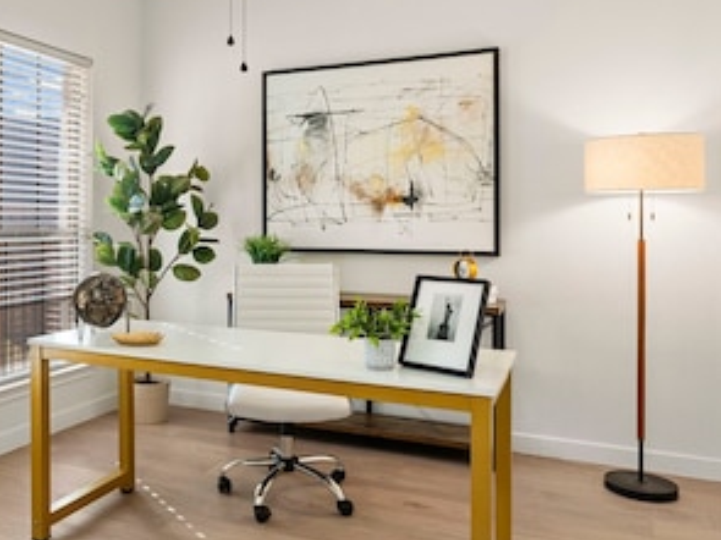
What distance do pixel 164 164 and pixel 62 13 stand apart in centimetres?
114

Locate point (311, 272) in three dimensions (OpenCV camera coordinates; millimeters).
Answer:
(-262, 5, 3499)

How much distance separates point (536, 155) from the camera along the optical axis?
3.84m

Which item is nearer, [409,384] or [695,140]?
[409,384]

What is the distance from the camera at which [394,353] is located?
2298 mm

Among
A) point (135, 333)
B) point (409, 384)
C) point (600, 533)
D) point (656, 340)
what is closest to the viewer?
point (409, 384)

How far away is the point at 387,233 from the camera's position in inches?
159

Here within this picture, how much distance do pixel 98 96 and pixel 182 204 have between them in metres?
0.85

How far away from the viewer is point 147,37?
4449 mm

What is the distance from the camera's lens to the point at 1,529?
2.61m

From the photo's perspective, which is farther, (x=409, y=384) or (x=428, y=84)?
(x=428, y=84)

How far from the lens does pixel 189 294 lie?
446cm

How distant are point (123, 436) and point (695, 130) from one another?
3005mm

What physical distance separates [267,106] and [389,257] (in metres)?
1.17

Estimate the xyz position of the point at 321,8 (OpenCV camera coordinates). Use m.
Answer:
(-0.25, -1.56, 4.09)

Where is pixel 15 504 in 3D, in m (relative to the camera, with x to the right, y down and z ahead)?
(-1.46, 0.99, 2.83)

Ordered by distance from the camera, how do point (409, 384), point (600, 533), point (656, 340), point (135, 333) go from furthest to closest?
point (656, 340) → point (600, 533) → point (135, 333) → point (409, 384)

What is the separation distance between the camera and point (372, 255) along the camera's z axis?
413 centimetres

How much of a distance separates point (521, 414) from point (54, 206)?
9.23 ft

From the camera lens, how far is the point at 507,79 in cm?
384

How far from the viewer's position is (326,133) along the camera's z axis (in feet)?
13.4

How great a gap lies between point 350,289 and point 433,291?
1923 mm
